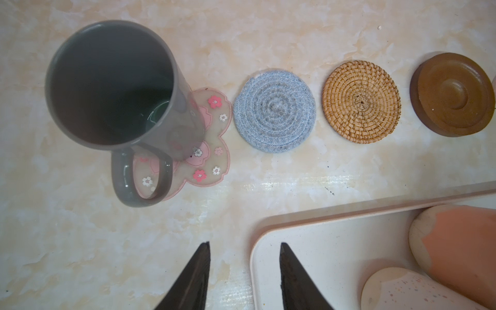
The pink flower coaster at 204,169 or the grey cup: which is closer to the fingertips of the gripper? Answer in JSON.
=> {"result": "pink flower coaster"}
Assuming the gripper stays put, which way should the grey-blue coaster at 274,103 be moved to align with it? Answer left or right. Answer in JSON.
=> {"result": "left"}
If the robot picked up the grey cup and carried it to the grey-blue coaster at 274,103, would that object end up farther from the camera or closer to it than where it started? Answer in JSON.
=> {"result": "farther"}
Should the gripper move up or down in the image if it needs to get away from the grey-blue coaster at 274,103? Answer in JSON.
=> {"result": "down"}
